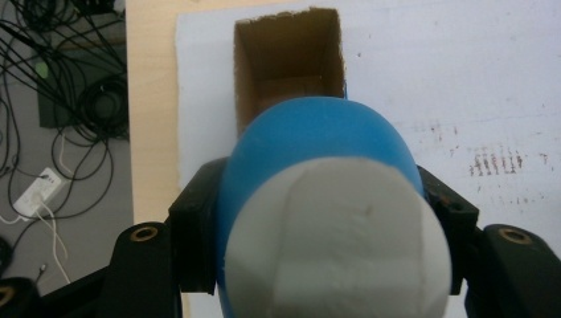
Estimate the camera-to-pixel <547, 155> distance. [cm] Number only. 39.4
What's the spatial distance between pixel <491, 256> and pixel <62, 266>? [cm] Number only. 147.3
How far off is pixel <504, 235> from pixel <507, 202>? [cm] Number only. 41.9
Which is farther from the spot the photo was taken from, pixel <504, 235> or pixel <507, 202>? pixel <507, 202>
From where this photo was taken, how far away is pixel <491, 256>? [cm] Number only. 6.4
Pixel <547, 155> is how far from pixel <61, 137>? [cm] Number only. 148.7
